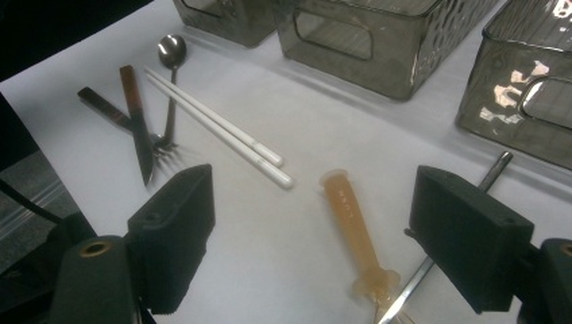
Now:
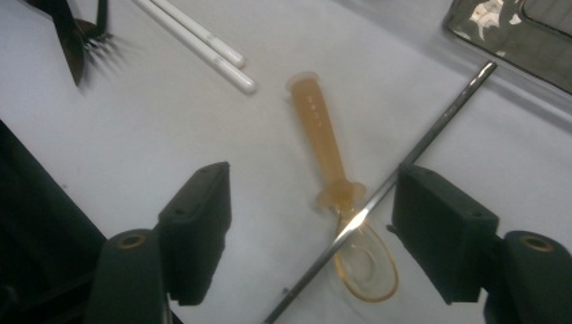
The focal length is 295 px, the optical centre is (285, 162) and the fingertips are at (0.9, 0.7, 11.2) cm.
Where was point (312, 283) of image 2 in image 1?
out of view
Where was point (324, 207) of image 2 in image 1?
[360, 294]
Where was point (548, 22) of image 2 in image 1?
[550, 119]
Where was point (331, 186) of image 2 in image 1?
[365, 274]
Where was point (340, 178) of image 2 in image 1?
[374, 266]
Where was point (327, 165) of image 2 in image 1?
[360, 253]
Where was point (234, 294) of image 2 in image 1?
out of view
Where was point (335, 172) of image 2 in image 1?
[368, 259]
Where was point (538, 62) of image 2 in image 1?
[553, 151]
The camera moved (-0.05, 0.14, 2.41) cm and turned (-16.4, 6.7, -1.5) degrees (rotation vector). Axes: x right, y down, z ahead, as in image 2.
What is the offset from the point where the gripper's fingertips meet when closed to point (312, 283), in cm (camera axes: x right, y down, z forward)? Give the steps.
Same point in image 1: out of view, so can't triangulate
Depth ≈ 15.1 cm
Right of the camera = (x − centre x) × depth ÷ focal length = (312 − 285) × 15.1 ÷ 295 = 1.4 cm
Down from the camera = (y − centre y) × depth ÷ focal length = (283 − 162) × 15.1 ÷ 295 = 6.2 cm
From the fingertips = (right, down, depth) − fingertips = (1.4, 6.2, 15.1) − (0.9, 0.7, 11.2) = (0.5, 5.5, 3.9) cm
Between the fingers? no
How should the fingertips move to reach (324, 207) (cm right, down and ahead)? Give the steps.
Same point in image 1: (360, 294)
Lens distortion: small
Without the rotation = (360, 294) rotated by (16.4, -6.7, 1.5) degrees = (318, 201)
Shift in x = 318 − 324 = -6 px, too small to triangulate
Depth ≈ 16.4 cm
Right of the camera = (x − centre x) × depth ÷ focal length = (324 − 285) × 16.4 ÷ 295 = 2.2 cm
Down from the camera = (y − centre y) × depth ÷ focal length = (207 − 162) × 16.4 ÷ 295 = 2.5 cm
From the fingertips = (right, down, depth) − fingertips = (2.2, 2.5, 16.4) − (0.9, 0.7, 11.2) = (1.3, 1.8, 5.2) cm
Between the fingers? no
